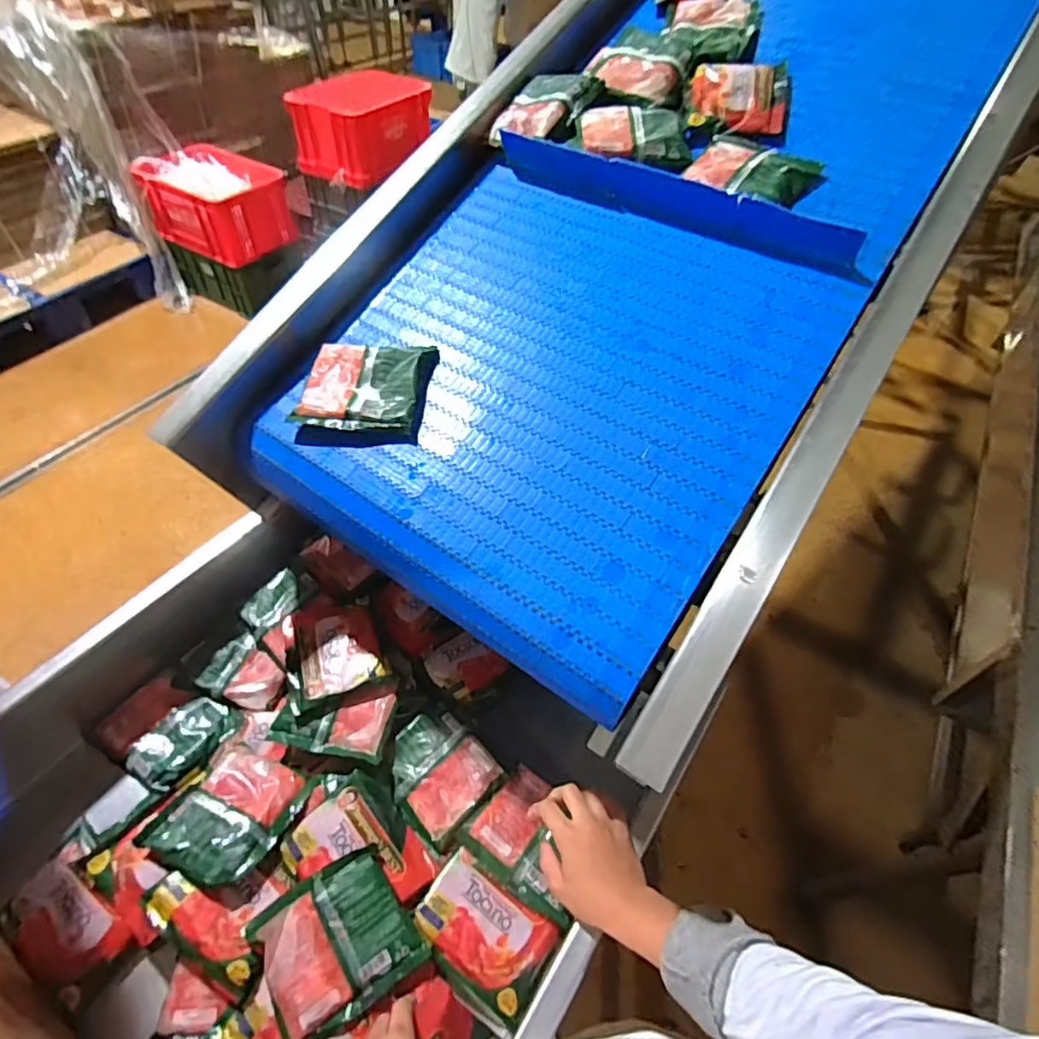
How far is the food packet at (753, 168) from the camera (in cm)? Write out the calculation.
Opposite edges: (698, 155), (814, 190)
True size ≈ 14.9 cm
Size in the image = √((814 − 698)² + (190 − 155)²) = 121 px
Focal length ≈ 570 px
Depth = focal length × true size ÷ size in the image = 570 × 14.9 ÷ 121 = 70.2 cm
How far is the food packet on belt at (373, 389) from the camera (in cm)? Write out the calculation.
Opposite edges: (290, 413), (424, 413)
True size ≈ 15.5 cm
Size in the image = 424 − 290 = 134 px
Depth = focal length × true size ÷ size in the image = 570 × 15.5 ÷ 134 = 65.9 cm
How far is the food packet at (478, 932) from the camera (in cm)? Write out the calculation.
Opposite edges: (424, 895), (534, 989)
True size ≈ 15.5 cm
Size in the image = √((534 − 424)² + (989 − 895)²) = 145 px
Depth = focal length × true size ÷ size in the image = 570 × 15.5 ÷ 145 = 60.9 cm
